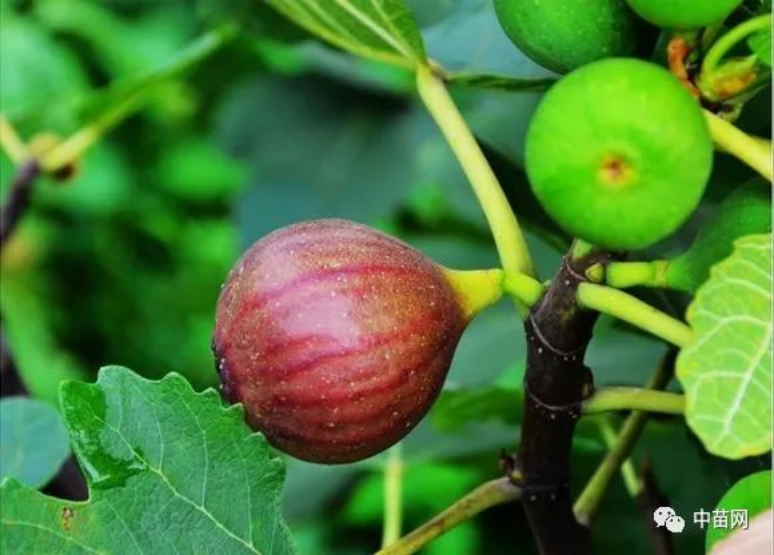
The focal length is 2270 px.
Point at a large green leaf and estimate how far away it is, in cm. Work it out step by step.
Location: (733, 354)
Edge pixels: (725, 455), (741, 239)
Apparent size = √((741 - 725)² + (455 - 239)²) = 217 px
Actual size ≈ 4.0 cm
Depth = focal length · actual size / apparent size = 2270 · 4.0 / 217 = 41.8 cm
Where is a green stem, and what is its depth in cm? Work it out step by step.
Location: (475, 172)
Edge pixels: (422, 66), (529, 274)
Apparent size = √((529 - 422)² + (274 - 66)²) = 234 px
Actual size ≈ 5.2 cm
Depth = focal length · actual size / apparent size = 2270 · 5.2 / 234 = 50.4 cm
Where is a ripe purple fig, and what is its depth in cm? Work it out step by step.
Location: (340, 338)
Edge pixels: (220, 378), (501, 279)
Apparent size = √((501 - 220)² + (378 - 279)²) = 298 px
Actual size ≈ 6.1 cm
Depth = focal length · actual size / apparent size = 2270 · 6.1 / 298 = 46.5 cm
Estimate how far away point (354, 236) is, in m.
0.48
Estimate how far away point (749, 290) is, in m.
0.42
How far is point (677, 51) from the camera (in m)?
0.45
